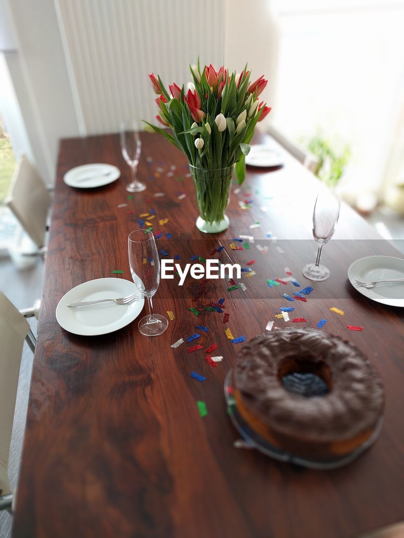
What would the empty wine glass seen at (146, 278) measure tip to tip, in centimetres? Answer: 21.0
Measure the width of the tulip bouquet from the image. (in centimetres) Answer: 24.4
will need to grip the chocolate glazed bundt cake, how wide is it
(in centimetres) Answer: 25.2
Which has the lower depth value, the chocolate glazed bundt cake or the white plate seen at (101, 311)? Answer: chocolate glazed bundt cake
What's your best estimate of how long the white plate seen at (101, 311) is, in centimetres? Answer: 19.0
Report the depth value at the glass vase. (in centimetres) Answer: 137.7
